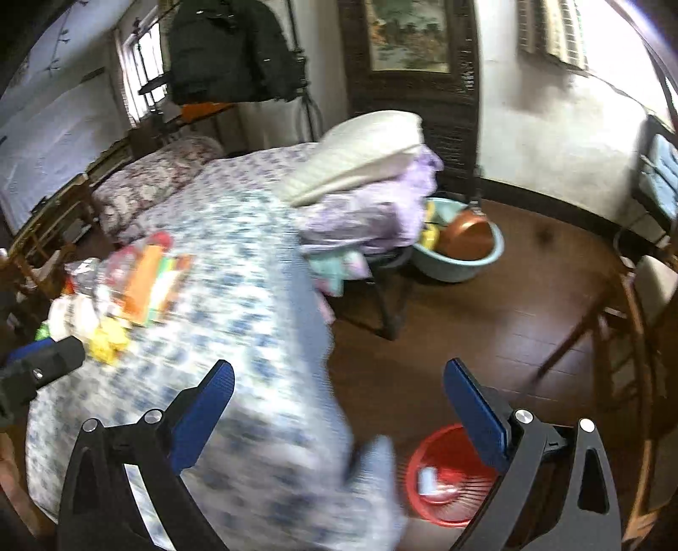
Q: Please determine whether the spot at pixel (524, 345) is closer to the camera than the spot at pixel (456, 465). (yes/no)
A: No.
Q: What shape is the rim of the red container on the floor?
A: Its rim is round.
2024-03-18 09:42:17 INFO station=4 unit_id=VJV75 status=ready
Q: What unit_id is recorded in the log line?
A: The unit_id recorded is VJV75.
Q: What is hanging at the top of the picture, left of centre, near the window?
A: It is a dark piece of clothing that looks like a jacket.
Q: How far does the red basket at (445, 488) lie from the point of view of this shot, in centimeters?
A: 41.8
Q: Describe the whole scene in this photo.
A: This is a lived-in room with a dark floor and a bed covered in patterned fabric, with a group of colourful items lying on it. Folded bedding, containers on the floor and wooden chairs are around it, and dark clothing hangs near a window. Two gripper fingers with blue pads reach in from the bottom of the picture.
Q: Out of the spot at pixel (506, 346) and the spot at pixel (182, 145), which one is the farther away?
A: spot at pixel (182, 145)
Q: Let me know the depth of the spot at pixel (137, 204). In centimeters, please.
A: 96.6
